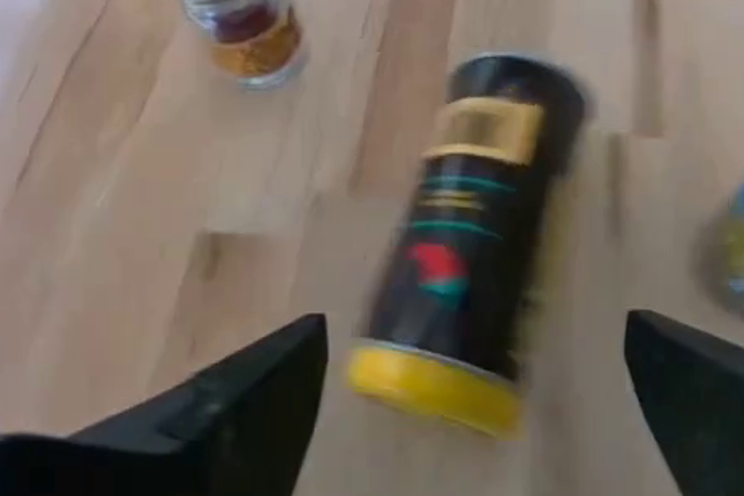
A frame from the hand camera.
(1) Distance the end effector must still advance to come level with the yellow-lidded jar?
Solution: 3.9 cm.
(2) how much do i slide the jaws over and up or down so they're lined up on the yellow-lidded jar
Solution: 0.0 cm left, 0.7 cm up.
